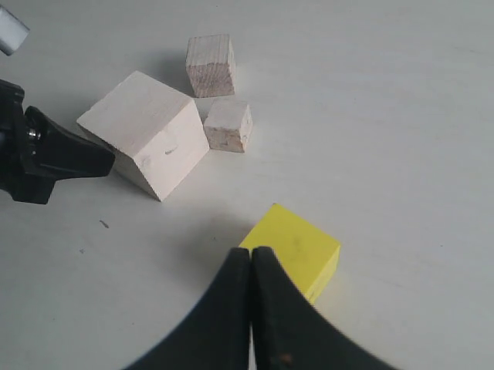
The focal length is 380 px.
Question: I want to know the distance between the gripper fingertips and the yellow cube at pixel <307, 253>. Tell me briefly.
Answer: Approximately 163 mm.

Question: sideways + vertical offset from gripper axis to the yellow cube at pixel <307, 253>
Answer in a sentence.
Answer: The gripper should go 45 mm right and 79 mm down.

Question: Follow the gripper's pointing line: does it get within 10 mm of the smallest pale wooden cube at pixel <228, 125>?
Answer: no

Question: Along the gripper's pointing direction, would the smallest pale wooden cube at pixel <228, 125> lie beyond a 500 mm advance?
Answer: no

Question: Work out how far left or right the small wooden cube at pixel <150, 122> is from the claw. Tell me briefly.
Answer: Looks like 85 mm left.

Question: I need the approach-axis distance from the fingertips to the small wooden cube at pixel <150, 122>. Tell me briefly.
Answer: Still 236 mm.

